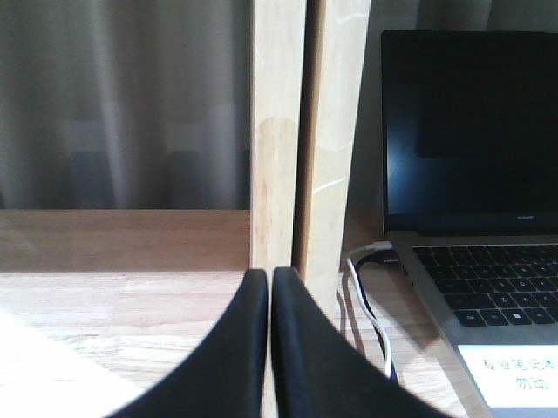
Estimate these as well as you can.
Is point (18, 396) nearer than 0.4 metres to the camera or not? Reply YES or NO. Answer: YES.
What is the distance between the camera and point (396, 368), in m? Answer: About 0.302 metres.
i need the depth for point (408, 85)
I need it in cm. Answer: About 43.6 centimetres.
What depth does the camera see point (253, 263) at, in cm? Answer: About 16.8 centimetres.
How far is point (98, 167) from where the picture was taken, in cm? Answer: About 55.8 centimetres.
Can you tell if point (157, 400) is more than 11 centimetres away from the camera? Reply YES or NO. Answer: NO.
